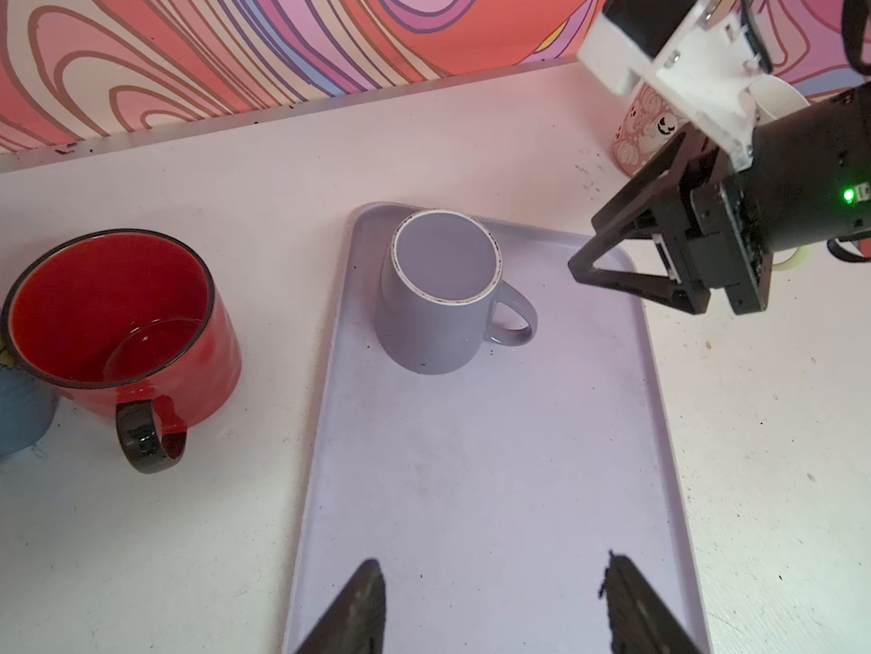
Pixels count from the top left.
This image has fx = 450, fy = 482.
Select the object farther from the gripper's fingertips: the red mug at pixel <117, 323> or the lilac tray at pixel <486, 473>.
the red mug
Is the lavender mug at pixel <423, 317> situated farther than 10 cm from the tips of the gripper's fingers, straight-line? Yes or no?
yes
